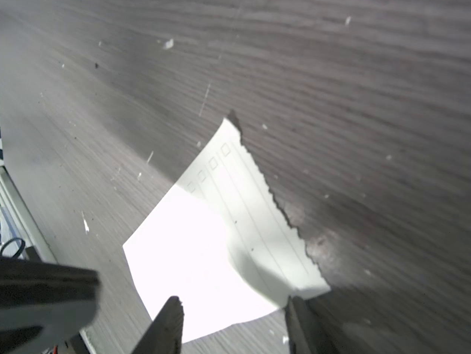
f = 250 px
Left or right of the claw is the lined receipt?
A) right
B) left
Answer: B
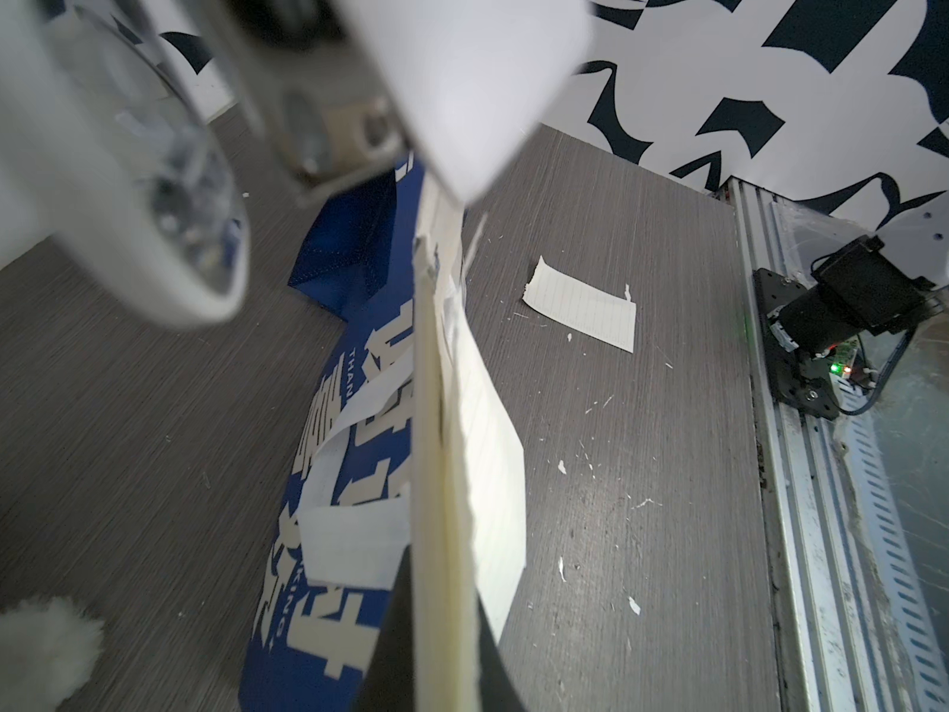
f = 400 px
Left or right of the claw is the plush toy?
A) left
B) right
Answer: A
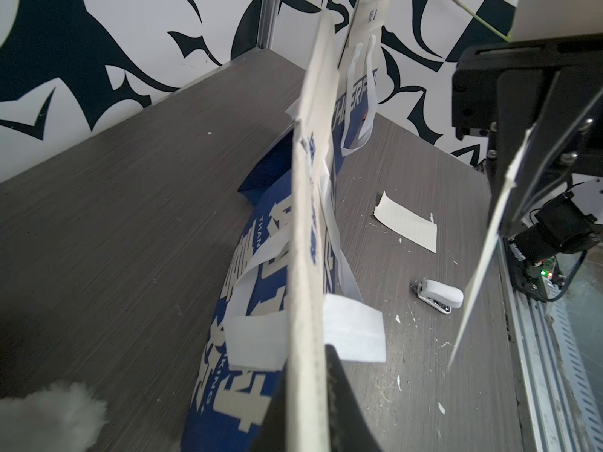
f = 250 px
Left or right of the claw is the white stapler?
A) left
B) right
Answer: B
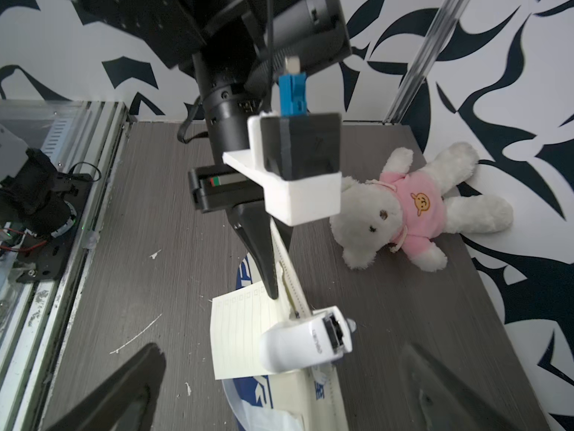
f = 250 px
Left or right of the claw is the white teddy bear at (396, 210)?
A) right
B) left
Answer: A
